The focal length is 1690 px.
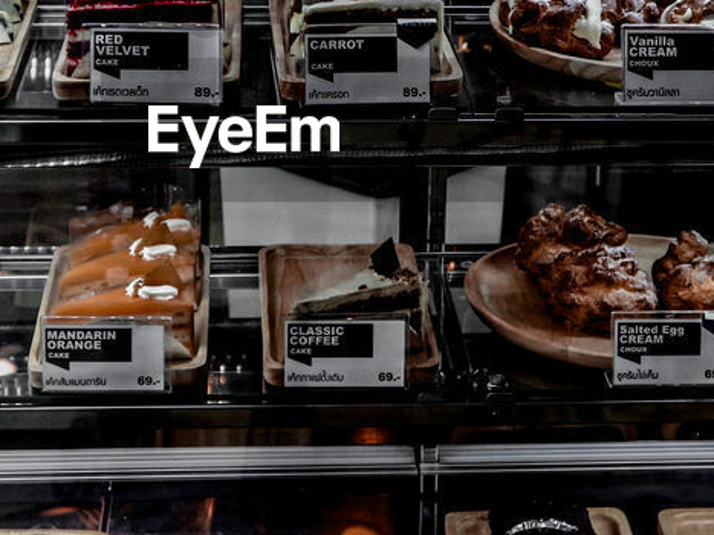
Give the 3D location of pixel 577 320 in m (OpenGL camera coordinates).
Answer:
(0.36, -0.09, -2.79)

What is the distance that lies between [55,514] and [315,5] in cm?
125

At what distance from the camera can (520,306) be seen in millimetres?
2922

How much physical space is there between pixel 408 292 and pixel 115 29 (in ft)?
2.12

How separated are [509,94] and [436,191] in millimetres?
549

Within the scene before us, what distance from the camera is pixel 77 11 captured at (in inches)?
104

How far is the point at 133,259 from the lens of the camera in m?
2.92

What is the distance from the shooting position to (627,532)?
10.4 ft

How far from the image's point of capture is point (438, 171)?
3130 mm

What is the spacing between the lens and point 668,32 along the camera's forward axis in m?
2.51

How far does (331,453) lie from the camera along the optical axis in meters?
3.37

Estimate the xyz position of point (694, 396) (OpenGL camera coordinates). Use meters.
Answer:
(0.54, -0.20, -2.68)

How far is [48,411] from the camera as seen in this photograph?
263cm

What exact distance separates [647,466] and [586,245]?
69cm

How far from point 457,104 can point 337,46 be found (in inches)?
8.3

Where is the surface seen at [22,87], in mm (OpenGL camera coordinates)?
(-529, 284, -2662)

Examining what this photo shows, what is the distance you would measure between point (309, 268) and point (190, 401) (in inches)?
17.4

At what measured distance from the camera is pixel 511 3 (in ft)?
8.88
